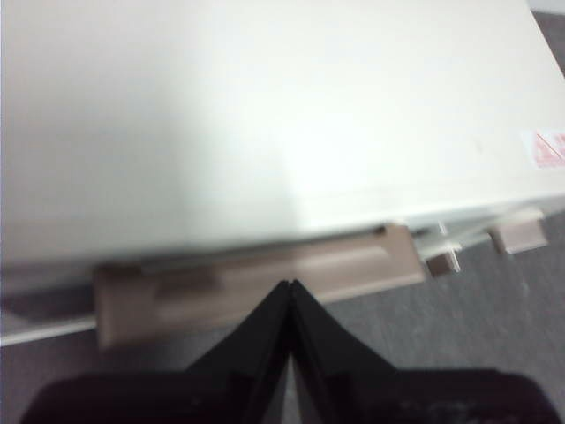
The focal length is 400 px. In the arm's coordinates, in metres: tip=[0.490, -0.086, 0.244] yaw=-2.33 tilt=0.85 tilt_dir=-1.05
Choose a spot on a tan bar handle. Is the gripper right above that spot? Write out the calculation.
Tan bar handle: pixel (257, 286)
Going straight down, the gripper lands at: (272, 322)
Error right in the picture ~ -0.003 m
Error up in the picture ~ 0.016 m
Picture right, in the arm's axes = (cos(yaw), sin(yaw)) = (cos(-2.33), sin(-2.33)) = (-0.688, -0.725)
Picture up, in the arm's axes = (-sin(yaw), cos(yaw)) = (0.725, -0.688)
Move = error right * picture right + error up * picture up = -0.003 * (-0.688, -0.725) + 0.016 * (0.725, -0.688) = (0.014, -0.009) m
New position = tip + move = (0.490, -0.086) + (0.014, -0.009) = (0.504, -0.095) m
Length of the move = sqrt(0.014**2 + (-0.009)**2) = 0.017 m
Lined up (within 0.02 m)? 0.017 < 0.02, so yes
